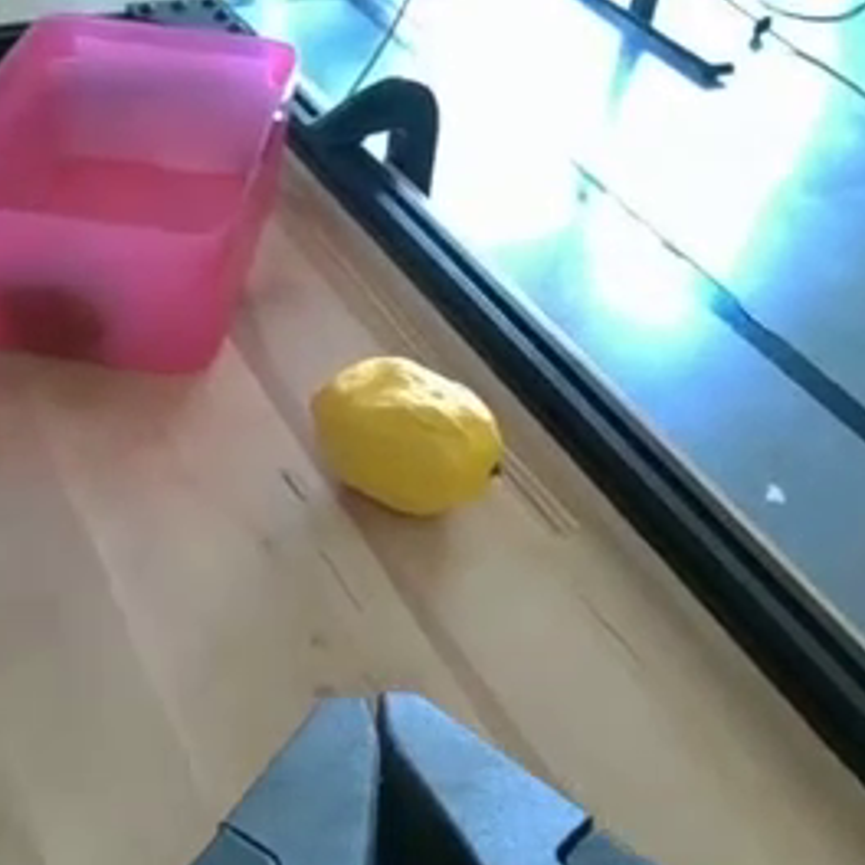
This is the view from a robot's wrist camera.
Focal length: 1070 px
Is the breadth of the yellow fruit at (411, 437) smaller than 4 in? yes
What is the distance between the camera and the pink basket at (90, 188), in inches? I'd estimate 20.1 in.
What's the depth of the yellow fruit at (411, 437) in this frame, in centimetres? Close to 35.5 cm.
